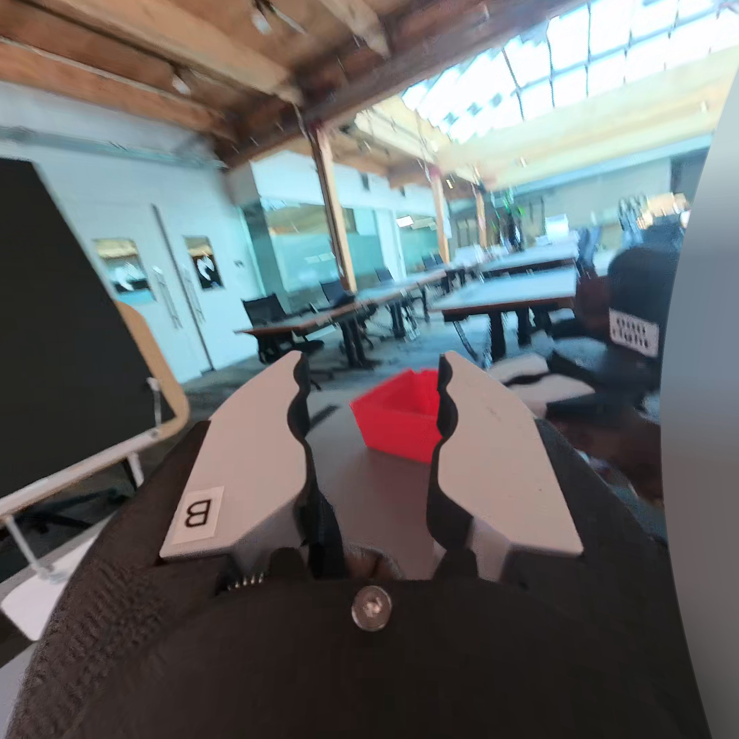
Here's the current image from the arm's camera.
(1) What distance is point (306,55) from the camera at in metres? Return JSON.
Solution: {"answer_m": 3.95}
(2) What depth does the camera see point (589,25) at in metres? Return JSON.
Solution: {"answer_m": 4.00}
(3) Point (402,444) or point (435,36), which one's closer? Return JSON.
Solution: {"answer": "point (402,444)"}
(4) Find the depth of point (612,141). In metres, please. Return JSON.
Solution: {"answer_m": 4.90}
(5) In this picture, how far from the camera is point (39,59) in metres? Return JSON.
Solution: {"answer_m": 3.20}
